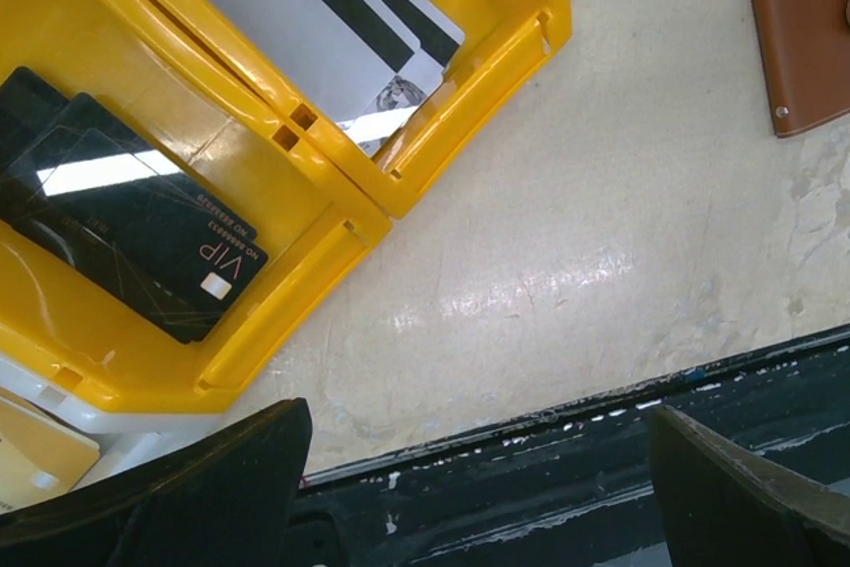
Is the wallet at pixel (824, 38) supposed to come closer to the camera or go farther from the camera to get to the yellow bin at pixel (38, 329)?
Closer.
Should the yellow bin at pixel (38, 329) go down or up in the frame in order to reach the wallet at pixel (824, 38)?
Up.
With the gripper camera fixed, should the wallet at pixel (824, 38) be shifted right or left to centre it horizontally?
Left.
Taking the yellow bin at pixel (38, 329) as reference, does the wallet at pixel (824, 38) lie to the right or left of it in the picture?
Right.
